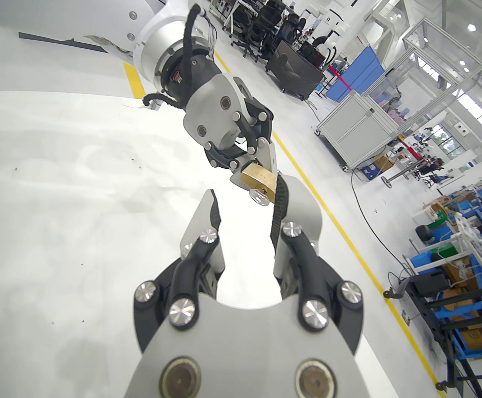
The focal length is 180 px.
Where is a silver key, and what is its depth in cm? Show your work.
Location: (260, 196)
Opposite edges: (249, 191), (268, 204)
Apparent size = sqrt((268 - 249)^2 + (204 - 191)^2) = 23 px
Physical size ≈ 2.3 cm
Depth = focal length * physical size / apparent size = 180 * 2.3 / 23 = 18.0 cm
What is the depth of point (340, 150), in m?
2.800
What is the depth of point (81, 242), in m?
0.254
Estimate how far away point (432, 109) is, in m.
1.947
